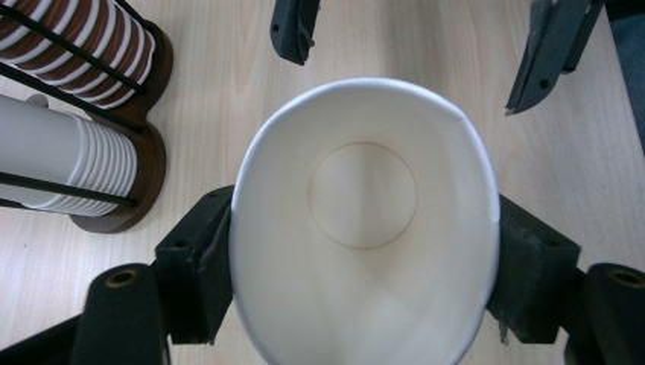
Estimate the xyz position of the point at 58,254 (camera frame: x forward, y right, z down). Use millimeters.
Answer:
(296, -238, 65)

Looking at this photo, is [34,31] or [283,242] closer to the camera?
[283,242]

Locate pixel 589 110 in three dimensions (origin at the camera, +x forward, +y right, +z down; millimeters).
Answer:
(194, 158, -43)

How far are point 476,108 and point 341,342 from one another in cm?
18.1

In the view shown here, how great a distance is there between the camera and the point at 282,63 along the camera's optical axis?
267 millimetres

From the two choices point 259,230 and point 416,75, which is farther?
point 416,75

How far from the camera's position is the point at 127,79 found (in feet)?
0.894

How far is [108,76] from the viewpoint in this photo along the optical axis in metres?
0.265

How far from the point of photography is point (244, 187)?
8.1 cm

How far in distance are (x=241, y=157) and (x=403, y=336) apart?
0.202 meters

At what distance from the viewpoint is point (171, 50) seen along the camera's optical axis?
1.002ft

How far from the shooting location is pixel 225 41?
0.955ft

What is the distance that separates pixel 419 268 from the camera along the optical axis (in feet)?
0.326

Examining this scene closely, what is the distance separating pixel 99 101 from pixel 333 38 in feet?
0.681

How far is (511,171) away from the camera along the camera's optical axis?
0.198m

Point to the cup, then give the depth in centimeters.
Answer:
(364, 228), 13.4 centimeters

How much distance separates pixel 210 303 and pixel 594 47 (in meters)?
0.255

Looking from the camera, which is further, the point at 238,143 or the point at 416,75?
the point at 238,143
